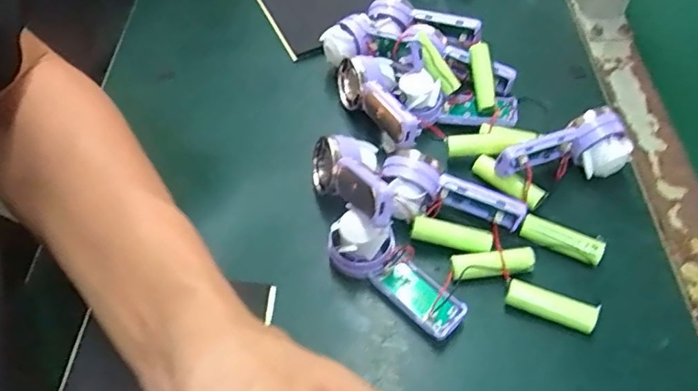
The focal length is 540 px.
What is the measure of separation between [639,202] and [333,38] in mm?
255

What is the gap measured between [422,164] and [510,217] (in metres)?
0.066

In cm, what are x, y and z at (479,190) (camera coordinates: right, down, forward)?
(8.2, -0.3, 33.6)

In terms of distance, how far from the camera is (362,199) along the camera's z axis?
326mm

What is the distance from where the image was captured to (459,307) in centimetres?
30.4

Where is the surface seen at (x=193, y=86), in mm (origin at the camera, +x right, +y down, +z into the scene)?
(-143, -101, 497)

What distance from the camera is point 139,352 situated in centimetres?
23.1

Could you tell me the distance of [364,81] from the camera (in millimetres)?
391

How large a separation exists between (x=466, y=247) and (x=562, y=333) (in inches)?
2.89

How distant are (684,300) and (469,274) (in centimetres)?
12.9

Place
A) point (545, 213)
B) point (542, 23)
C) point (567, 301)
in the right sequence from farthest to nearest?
point (542, 23) > point (545, 213) > point (567, 301)

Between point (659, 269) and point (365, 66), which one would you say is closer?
point (659, 269)

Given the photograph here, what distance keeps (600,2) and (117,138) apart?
1.486 ft

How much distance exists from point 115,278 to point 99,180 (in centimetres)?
6.3

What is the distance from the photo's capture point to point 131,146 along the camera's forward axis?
12.32 inches

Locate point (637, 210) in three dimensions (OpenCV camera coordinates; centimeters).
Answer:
(19.1, 1.0, 35.0)

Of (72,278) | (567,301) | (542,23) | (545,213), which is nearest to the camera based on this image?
(72,278)

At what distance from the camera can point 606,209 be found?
349 millimetres

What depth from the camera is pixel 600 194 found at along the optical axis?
36.1 cm

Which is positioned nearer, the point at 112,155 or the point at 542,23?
the point at 112,155

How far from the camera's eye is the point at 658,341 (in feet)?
0.980

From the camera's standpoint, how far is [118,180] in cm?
28.3

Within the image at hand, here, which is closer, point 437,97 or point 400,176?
point 400,176
